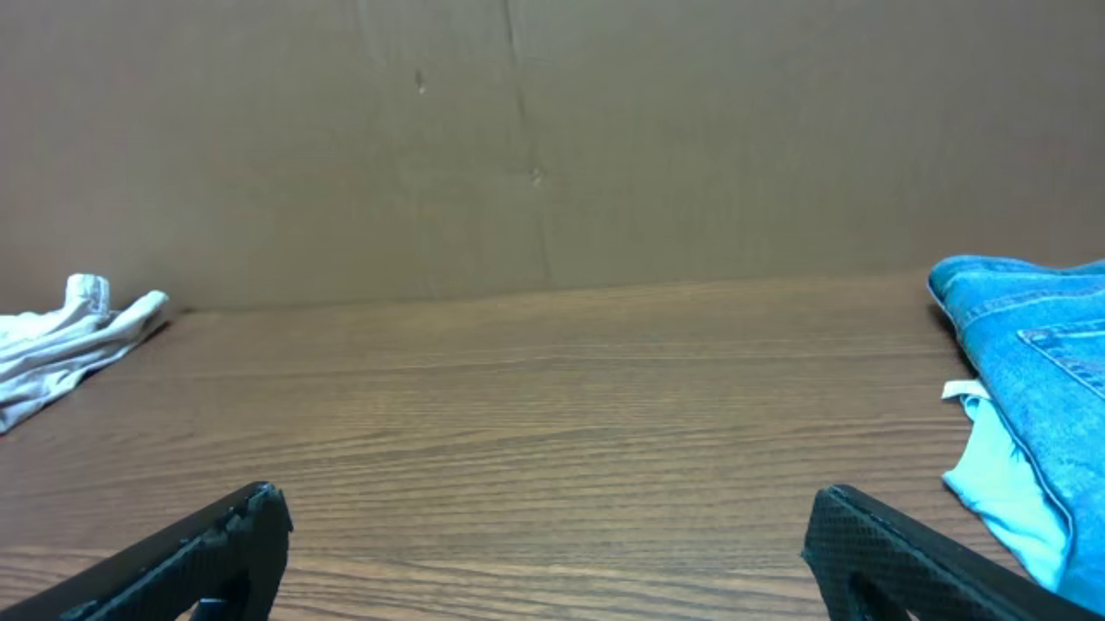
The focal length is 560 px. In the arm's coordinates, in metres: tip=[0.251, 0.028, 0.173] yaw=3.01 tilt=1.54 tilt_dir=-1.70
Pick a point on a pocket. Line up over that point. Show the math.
Pocket: pixel (1067, 344)
Going straight down, the gripper lands: below the picture
Offset right in the picture ≈ 0.322 m
Offset up in the picture ≈ 0.249 m
Picture right, in the arm's axes = (cos(yaw), sin(yaw)) = (cos(3.01), sin(3.01)) = (-0.991, 0.131)
Picture up, in the arm's axes = (-sin(yaw), cos(yaw)) = (-0.131, -0.991)
Move = offset right × picture right + offset up × picture up = 0.322 × (-0.991, 0.131) + 0.249 × (-0.131, -0.991) = (-0.352, -0.205) m
New position = tip + move = (0.251, 0.028) + (-0.352, -0.205) = (-0.101, -0.177) m
Length of the move = √((-0.352)² + (-0.205)²) = 0.407 m
Lined up to begin with (within 0.02 m)? 0.407 ≥ 0.02, so no
